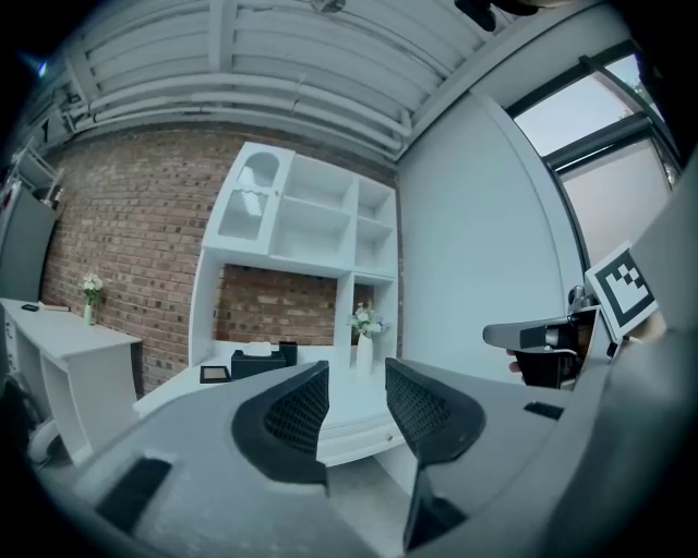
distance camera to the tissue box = 51.6 centimetres.
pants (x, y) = No pants visible.
